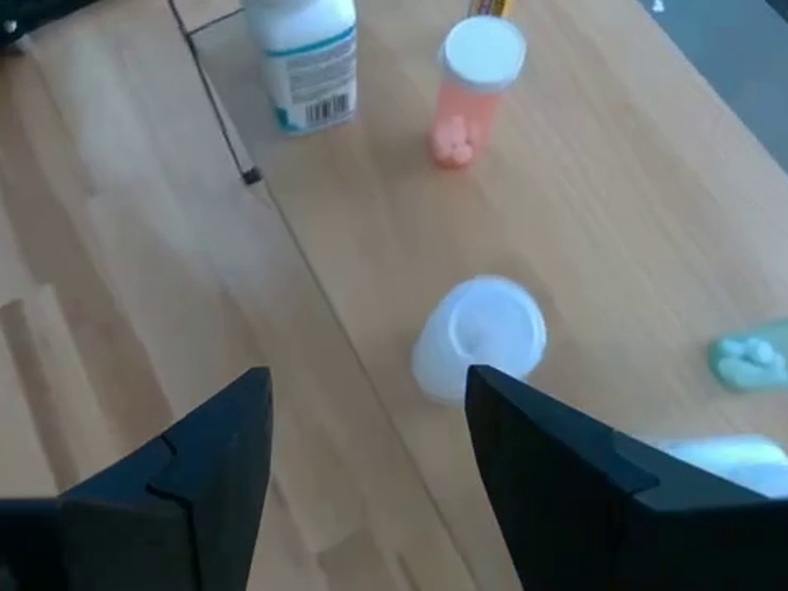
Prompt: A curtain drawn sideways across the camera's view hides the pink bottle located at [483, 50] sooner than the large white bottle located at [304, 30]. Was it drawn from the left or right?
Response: Right

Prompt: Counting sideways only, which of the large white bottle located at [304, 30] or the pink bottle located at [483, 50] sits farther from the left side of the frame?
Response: The pink bottle

